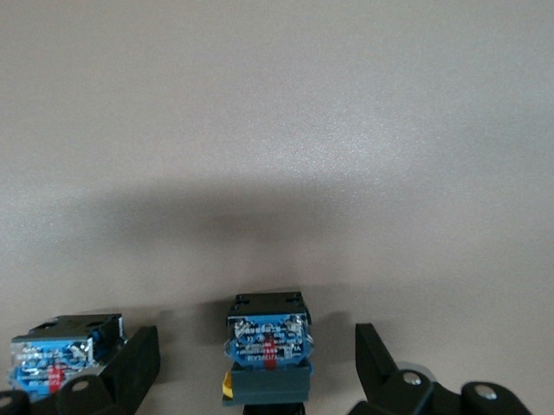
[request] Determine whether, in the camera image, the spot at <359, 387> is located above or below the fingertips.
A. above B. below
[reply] B
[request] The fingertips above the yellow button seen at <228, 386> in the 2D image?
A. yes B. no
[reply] A
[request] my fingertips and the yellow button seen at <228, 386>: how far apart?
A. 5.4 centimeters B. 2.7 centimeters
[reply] B
